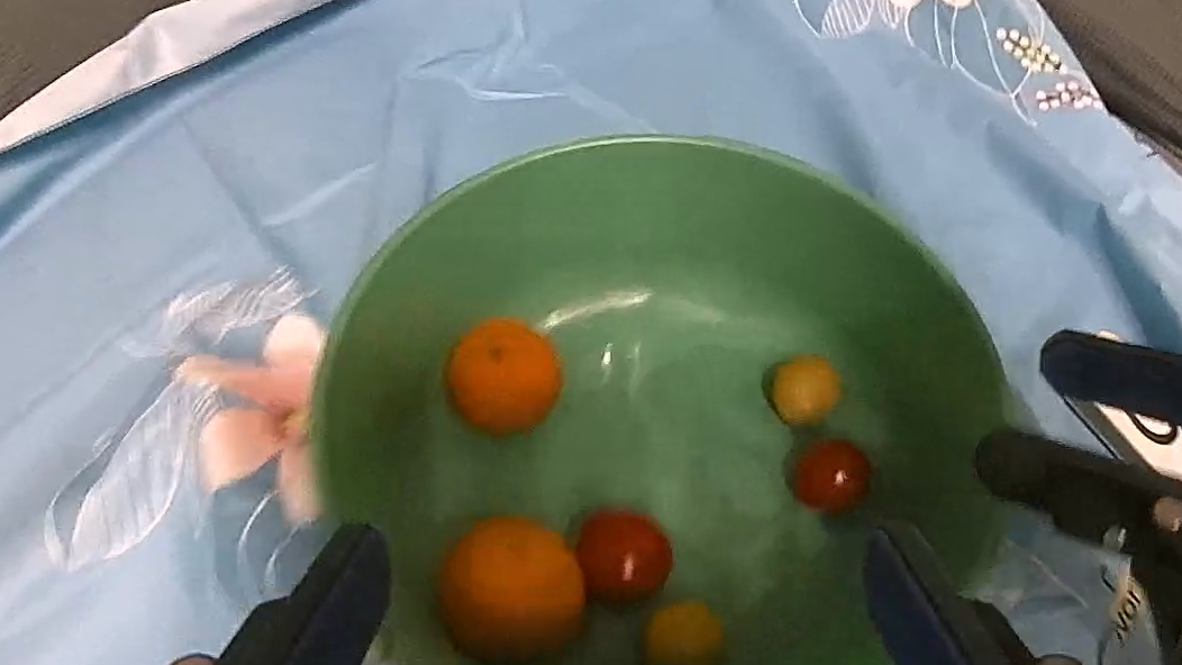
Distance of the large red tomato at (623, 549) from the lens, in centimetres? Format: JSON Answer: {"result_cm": 21.0}
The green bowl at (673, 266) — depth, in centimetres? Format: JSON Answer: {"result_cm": 27.9}
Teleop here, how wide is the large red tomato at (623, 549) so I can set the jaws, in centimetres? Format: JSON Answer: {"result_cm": 3.1}
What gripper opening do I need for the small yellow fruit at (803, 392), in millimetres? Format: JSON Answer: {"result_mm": 27}
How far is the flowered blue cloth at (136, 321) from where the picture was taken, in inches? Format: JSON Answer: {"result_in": 10.8}
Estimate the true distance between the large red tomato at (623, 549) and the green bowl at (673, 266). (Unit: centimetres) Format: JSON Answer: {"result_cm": 12.0}
